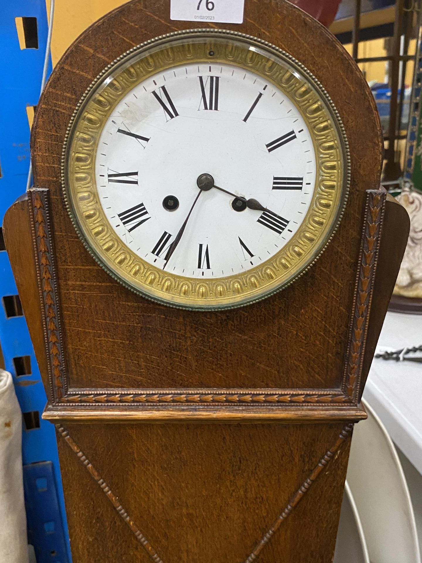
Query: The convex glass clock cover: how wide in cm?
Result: Approximately 20.0 centimetres
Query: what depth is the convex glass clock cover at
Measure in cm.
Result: Approximately 47.5 centimetres
